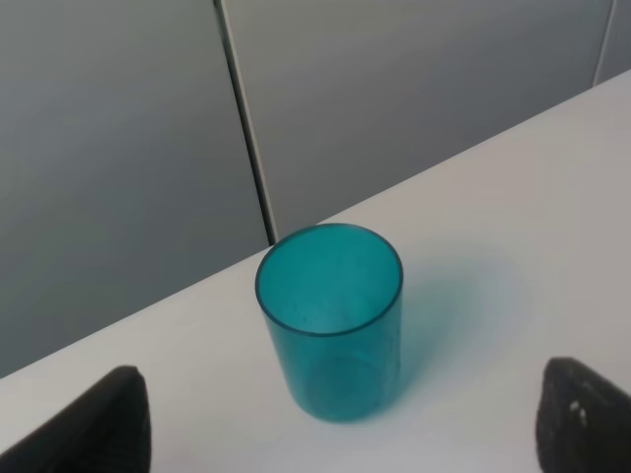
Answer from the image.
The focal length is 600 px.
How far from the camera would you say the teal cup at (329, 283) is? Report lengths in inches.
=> 12.9
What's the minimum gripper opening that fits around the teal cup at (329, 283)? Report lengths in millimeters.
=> 64
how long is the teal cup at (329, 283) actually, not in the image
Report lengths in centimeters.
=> 10.5
